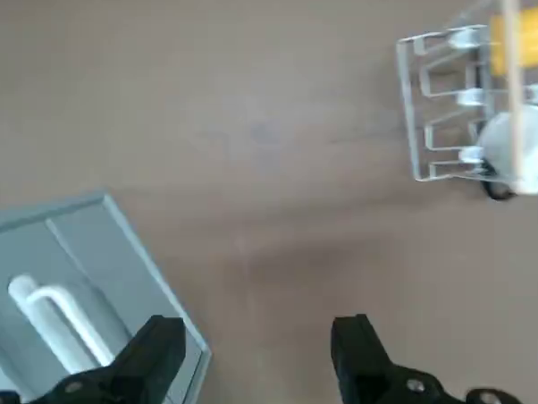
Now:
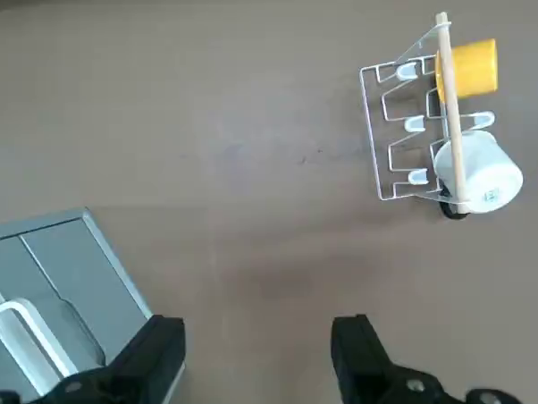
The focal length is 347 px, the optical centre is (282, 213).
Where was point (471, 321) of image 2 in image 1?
[506, 306]
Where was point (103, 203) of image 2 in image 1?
[125, 185]
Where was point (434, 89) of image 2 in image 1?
[477, 63]
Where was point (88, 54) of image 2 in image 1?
[108, 25]
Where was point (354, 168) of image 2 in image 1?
[389, 147]
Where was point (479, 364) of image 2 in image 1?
[513, 350]
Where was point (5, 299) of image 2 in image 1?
[37, 285]
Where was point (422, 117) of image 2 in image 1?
[478, 89]
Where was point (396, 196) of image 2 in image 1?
[434, 176]
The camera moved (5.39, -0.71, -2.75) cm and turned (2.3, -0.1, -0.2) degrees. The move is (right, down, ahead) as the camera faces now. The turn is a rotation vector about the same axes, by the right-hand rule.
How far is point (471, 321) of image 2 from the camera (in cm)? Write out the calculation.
In image 1: (506, 306)
Lens distortion: small
Corrected for the turn = (506, 306) rotated by (-2.3, 0.1, 0.2) degrees = (509, 322)
Disparity in x = 509 − 471 = 38 px
Pixels from centre = 509 − 282 = 227 px
Depth = (focal length × move right − pixels from centre × move ahead) ÷ disparity = (347 × 5.39 − 227 × (-2.75)) ÷ 38 = (1870.33 − (-624.25)) ÷ 38 = 2494.58 ÷ 38 = 65.6 cm
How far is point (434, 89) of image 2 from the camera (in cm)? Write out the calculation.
In image 1: (477, 63)
Lens distortion: small
Corrected for the turn = (477, 63) rotated by (-2.3, 0.1, 0.2) degrees = (475, 80)
Disparity in x = 475 − 434 = 41 px
Pixels from centre = 475 − 282 = 193 px
Depth = (focal length × move right − pixels from centre × move ahead) ÷ disparity = (347 × 5.39 − 193 × (-2.75)) ÷ 41 = (1870.33 − (-530.75)) ÷ 41 = 2401.08 ÷ 41 = 58.6 cm
